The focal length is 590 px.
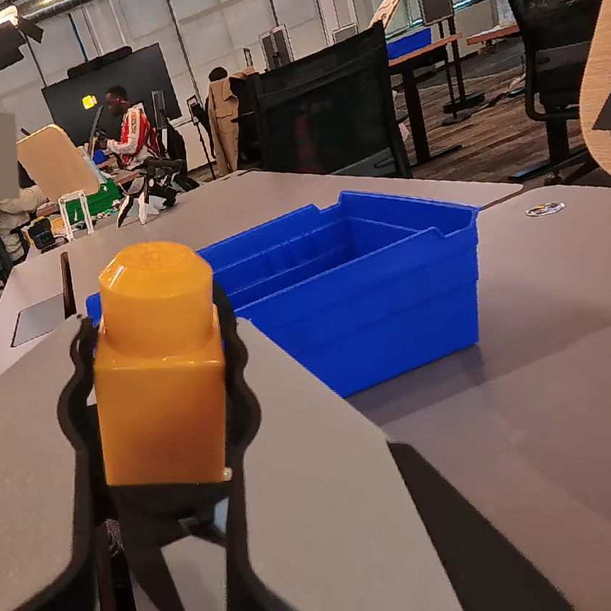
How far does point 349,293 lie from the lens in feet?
1.379

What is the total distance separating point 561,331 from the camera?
47.2 centimetres

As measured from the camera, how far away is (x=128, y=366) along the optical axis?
4.84 inches

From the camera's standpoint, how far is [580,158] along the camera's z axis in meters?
3.371

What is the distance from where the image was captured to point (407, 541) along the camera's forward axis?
7.9cm

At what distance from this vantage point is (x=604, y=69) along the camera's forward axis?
1.064 ft

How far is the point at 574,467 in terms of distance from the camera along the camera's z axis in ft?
1.108

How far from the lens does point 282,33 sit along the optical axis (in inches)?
167.95

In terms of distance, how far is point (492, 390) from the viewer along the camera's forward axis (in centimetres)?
41.9
